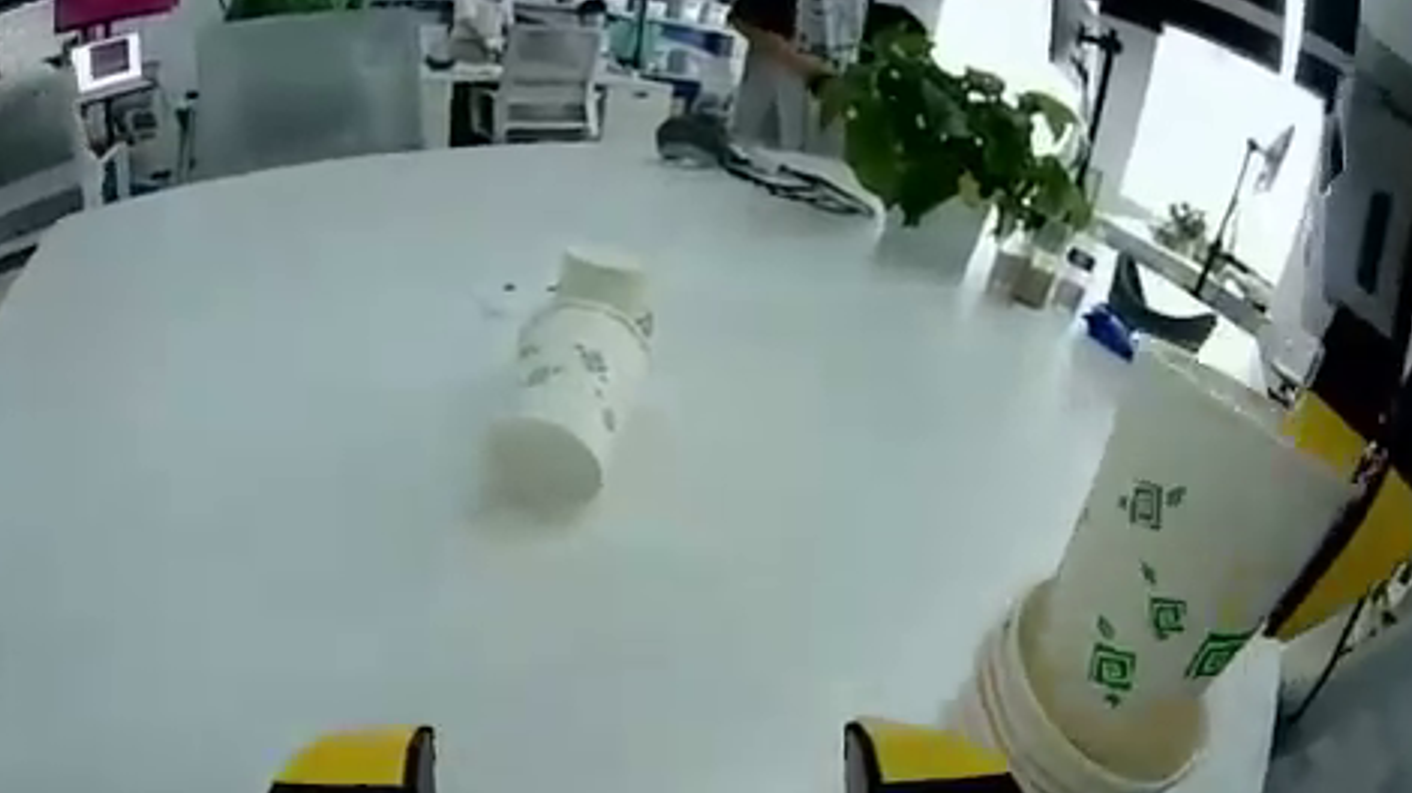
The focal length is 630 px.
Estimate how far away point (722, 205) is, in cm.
81.0
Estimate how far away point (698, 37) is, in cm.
498.3
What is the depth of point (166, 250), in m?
0.51
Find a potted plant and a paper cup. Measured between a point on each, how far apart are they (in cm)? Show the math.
Potted plant: pixel (944, 148), depth ≈ 64.4 cm
Paper cup: pixel (578, 352), depth ≈ 29.1 cm
Difference across the image ≈ 50.1 cm
Depth difference = 64.4 − 29.1 = 35.3 cm
Distance = √(difference across the image² + depth difference²) = √(50.1² + 35.3²) = 61.3 cm
